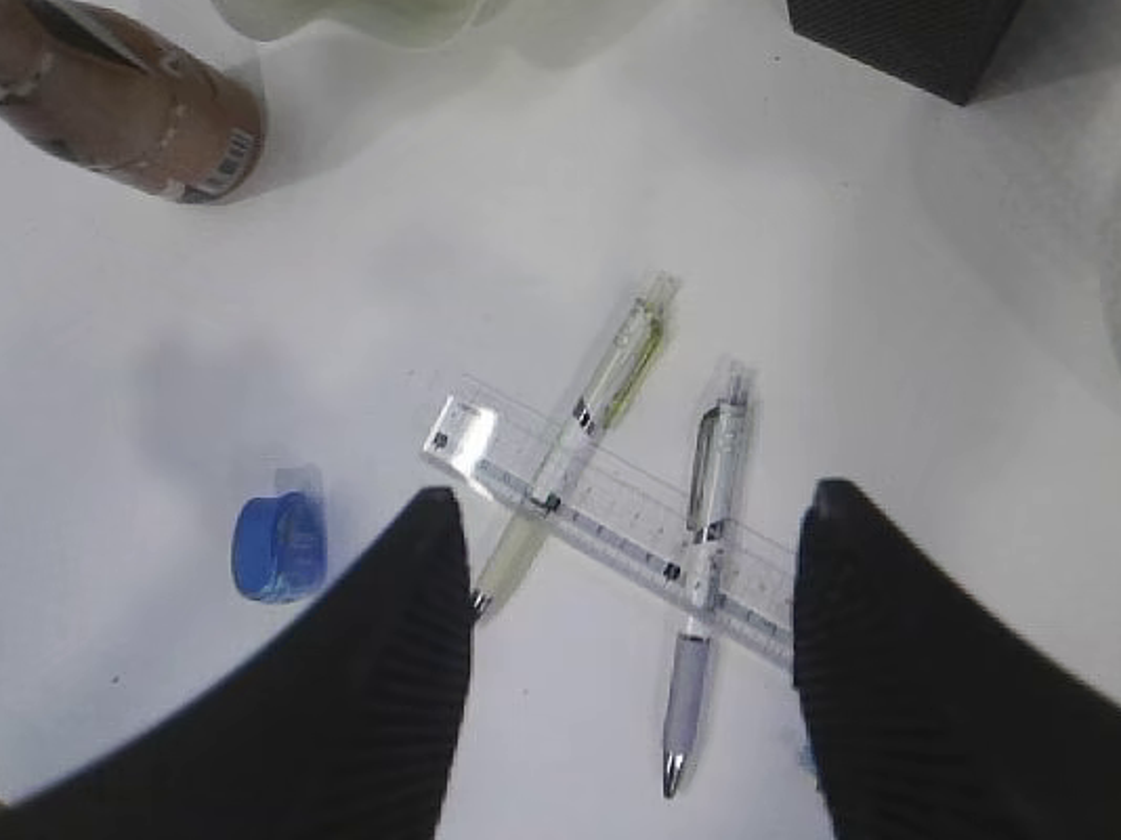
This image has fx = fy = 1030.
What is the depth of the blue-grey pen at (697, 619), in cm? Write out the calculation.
Actual size ≈ 13.8 cm
Edges: (677, 789), (726, 393)
Apparent size = √((726 − 677)² + (789 − 393)²) = 399 px
Depth = focal length × actual size ÷ apparent size = 1030 × 13.8 ÷ 399 = 35.6 cm
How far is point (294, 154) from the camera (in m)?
0.436
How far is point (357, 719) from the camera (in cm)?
7.6
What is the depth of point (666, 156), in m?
0.396
